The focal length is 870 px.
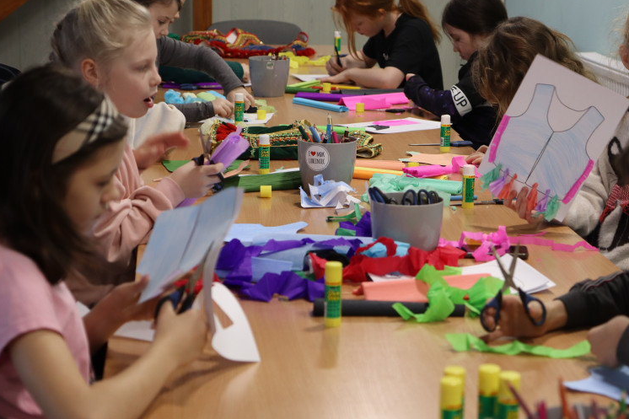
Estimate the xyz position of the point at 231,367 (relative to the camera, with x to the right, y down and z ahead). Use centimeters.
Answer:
(-11, 21, 119)

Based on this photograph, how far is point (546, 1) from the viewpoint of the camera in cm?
524

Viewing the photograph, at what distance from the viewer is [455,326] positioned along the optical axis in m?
1.31

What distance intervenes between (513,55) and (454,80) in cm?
450

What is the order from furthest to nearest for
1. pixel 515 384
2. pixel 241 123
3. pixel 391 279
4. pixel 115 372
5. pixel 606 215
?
pixel 241 123 > pixel 606 215 > pixel 391 279 > pixel 115 372 > pixel 515 384

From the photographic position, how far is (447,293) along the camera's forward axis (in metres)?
1.38

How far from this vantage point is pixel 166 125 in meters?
2.63

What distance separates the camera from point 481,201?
2027 millimetres

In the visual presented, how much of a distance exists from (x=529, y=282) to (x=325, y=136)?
840 millimetres

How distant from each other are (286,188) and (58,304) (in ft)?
3.25

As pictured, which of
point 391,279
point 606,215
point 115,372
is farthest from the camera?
point 606,215

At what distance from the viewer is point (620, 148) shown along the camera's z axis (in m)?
2.08

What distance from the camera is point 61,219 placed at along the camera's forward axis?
1187mm

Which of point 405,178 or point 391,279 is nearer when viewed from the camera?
point 391,279

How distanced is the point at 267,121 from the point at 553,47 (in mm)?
964

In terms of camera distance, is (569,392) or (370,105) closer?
(569,392)

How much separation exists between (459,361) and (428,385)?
8 cm

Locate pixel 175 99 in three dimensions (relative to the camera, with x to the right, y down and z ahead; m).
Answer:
(-0.50, -0.39, 3.16)

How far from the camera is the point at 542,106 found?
5.84ft

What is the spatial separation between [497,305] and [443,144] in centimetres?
131

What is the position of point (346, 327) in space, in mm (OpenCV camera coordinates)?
(49, 179, 1317)

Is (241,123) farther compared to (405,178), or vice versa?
(241,123)

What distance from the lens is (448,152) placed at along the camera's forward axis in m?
2.52
